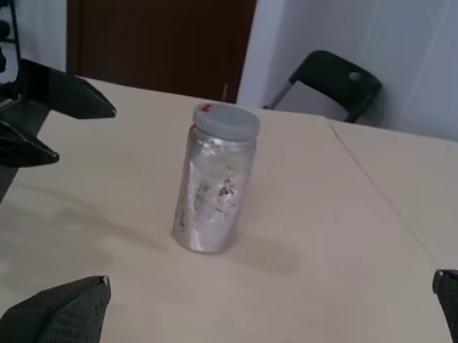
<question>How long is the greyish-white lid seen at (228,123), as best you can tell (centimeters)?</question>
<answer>4.7 centimeters</answer>
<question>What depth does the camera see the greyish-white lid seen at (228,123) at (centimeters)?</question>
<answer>33.5 centimeters</answer>
